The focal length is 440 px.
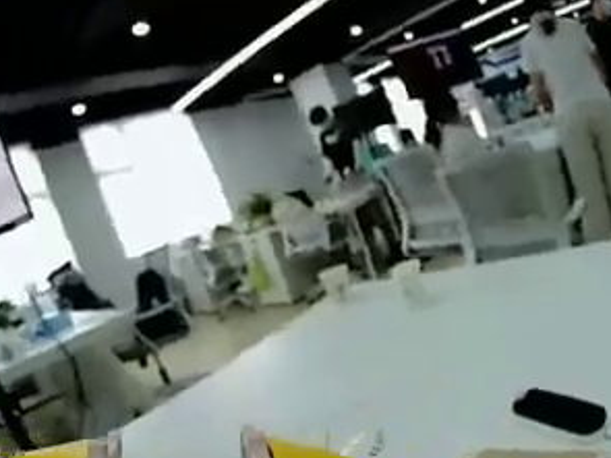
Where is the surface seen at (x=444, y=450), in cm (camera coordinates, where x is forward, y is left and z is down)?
(39.8, -15.7, 22.0)

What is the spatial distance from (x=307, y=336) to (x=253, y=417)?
275mm

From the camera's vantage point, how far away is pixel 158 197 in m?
5.236

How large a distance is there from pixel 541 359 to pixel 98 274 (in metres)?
4.971

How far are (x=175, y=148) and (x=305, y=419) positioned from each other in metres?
5.283

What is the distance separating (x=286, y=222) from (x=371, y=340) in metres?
2.955

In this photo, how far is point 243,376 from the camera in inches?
28.45

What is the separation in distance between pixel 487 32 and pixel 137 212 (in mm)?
5417

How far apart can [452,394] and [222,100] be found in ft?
17.748

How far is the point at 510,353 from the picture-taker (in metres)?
0.535

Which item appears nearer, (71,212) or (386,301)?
(386,301)

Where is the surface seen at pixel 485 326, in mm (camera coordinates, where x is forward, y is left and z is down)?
(638, -290, 145)

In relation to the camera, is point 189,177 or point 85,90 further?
point 189,177

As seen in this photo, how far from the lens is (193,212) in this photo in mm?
5500

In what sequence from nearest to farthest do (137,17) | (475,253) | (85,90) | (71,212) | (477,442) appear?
(477,442) → (475,253) → (137,17) → (85,90) → (71,212)

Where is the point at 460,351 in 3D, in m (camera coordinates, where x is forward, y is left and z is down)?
(0.595, -0.233, 0.170)

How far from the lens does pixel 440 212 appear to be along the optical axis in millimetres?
1765

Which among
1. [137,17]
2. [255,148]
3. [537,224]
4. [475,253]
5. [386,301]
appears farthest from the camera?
[255,148]

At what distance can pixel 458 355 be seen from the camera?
22.99 inches

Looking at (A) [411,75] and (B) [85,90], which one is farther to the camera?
(B) [85,90]

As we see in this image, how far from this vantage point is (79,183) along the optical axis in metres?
4.670

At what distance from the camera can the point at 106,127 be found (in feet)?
16.140

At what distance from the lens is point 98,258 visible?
4.684 m
